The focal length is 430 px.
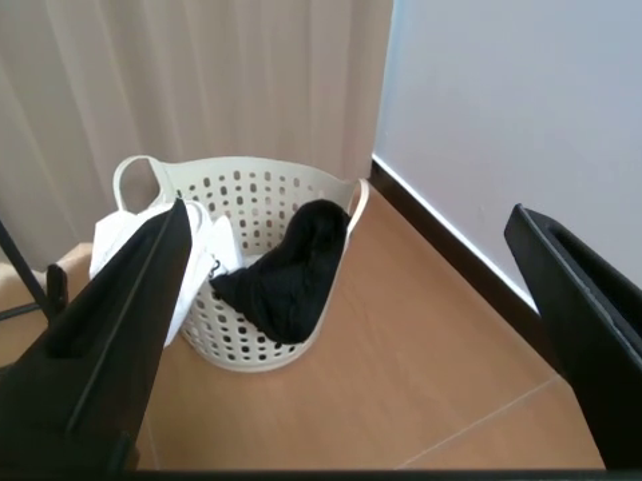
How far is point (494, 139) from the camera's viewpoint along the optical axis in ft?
3.11

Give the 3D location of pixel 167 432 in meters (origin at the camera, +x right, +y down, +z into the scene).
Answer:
(-0.295, 0.370, 0.837)

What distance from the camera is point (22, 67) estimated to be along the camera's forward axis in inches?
33.29

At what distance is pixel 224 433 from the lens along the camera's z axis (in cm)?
83.8

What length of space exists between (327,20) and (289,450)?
0.96 m

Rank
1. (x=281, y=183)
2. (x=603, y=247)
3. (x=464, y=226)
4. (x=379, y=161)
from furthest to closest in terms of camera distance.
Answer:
1. (x=379, y=161)
2. (x=464, y=226)
3. (x=281, y=183)
4. (x=603, y=247)

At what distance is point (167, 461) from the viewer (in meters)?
0.79

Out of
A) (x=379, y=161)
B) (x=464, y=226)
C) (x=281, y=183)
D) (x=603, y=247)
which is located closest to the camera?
(x=603, y=247)

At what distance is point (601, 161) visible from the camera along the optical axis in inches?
29.62

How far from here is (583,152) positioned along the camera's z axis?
2.545 ft

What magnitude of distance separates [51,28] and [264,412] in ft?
2.73

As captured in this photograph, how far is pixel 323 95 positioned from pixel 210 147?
1.089 feet

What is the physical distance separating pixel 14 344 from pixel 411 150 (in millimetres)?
1089

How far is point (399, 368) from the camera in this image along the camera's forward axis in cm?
95.4

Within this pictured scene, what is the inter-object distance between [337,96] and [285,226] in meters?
0.41

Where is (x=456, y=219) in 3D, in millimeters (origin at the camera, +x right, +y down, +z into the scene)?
(354, -54, 1139)

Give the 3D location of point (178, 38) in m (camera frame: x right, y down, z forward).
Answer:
(-0.297, -0.424, 0.908)

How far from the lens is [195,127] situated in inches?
41.58

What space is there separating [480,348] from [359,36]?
0.82 m

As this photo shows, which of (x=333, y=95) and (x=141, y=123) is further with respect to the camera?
(x=333, y=95)

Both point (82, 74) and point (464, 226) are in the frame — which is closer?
point (82, 74)

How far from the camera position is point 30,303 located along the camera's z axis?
1034 millimetres

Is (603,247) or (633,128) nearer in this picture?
(633,128)
